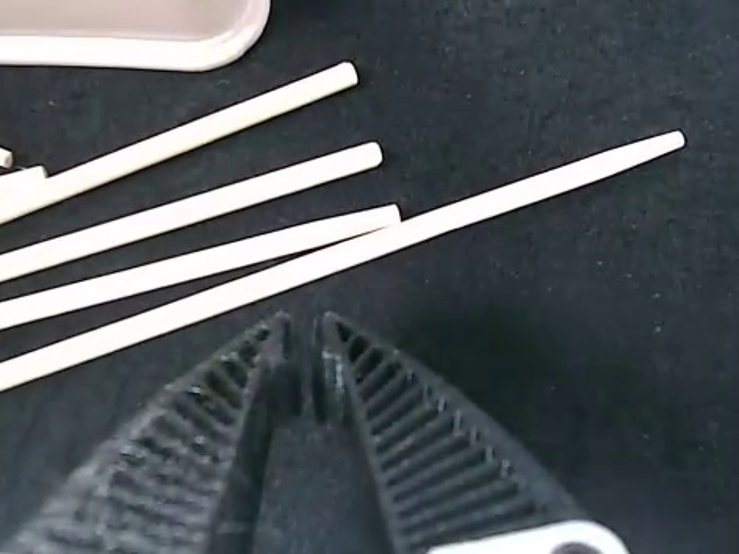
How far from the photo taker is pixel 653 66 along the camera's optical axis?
174 mm

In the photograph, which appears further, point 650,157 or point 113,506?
point 650,157

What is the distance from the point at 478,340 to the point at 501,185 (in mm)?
37

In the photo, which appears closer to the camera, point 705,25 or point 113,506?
point 113,506

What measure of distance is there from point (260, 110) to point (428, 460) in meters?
0.10

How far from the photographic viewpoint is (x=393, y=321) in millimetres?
161

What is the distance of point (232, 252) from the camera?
0.16 m

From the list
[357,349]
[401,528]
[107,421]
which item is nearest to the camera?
[401,528]

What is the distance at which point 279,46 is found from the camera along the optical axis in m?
0.17

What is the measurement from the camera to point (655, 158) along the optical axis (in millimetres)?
169

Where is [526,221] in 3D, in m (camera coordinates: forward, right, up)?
(0.166, 0.037, 0.013)

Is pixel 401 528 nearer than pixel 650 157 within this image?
Yes

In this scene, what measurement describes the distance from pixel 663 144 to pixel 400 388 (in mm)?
101

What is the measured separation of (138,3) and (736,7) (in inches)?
5.68

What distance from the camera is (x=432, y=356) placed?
159 mm

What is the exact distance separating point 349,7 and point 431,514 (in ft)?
0.43

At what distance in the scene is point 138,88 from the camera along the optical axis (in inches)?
6.77

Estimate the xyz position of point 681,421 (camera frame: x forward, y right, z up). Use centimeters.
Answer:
(15.7, 6.7, -3.1)

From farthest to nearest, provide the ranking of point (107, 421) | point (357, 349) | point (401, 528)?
point (107, 421) > point (357, 349) > point (401, 528)

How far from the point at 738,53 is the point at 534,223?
0.221 feet

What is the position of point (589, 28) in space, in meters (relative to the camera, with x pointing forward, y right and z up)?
(0.176, 0.055, 0.062)

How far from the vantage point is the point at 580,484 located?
155 millimetres

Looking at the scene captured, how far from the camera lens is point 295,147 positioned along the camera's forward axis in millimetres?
169
